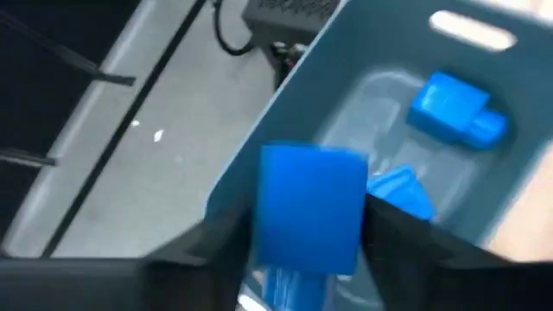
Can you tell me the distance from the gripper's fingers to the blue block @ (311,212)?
20 mm
